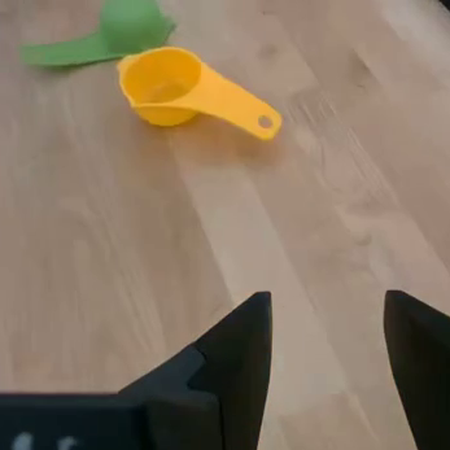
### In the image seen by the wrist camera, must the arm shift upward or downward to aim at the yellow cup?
up

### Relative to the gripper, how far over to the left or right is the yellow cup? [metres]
left: 0.106 m

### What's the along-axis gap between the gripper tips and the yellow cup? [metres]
0.278 m

